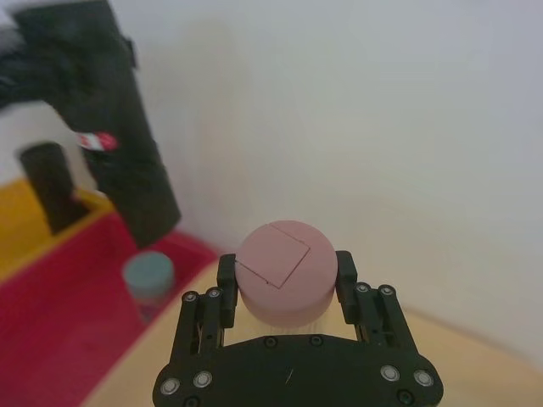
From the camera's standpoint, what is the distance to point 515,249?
0.248m

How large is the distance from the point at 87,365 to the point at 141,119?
28.9cm

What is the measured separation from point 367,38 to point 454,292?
0.225 meters

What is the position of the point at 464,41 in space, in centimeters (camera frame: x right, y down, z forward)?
(11.2, -9.4, 19.2)

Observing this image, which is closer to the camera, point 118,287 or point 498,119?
point 498,119

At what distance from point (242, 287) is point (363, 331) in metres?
0.057

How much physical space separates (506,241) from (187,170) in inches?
12.14

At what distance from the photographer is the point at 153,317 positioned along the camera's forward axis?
0.361 metres

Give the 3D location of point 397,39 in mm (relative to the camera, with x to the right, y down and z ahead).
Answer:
(78, -104, 209)

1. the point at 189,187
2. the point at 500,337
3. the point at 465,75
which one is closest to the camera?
the point at 465,75

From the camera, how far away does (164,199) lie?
0.231m

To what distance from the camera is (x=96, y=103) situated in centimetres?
17.8

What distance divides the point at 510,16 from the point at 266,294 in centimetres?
19.5

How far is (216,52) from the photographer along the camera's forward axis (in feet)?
0.918

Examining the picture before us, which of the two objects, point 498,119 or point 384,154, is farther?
point 384,154

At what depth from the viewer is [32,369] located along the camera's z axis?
33.9 centimetres

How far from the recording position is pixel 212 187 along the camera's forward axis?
14.65 inches

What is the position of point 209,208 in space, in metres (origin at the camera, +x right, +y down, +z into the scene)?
(-0.075, 0.006, 0.392)

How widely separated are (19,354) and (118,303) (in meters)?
0.104

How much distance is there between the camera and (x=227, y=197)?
367mm

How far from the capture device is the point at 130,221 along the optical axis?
227mm

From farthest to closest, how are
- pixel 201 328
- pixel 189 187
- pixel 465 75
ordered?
pixel 189 187 → pixel 465 75 → pixel 201 328
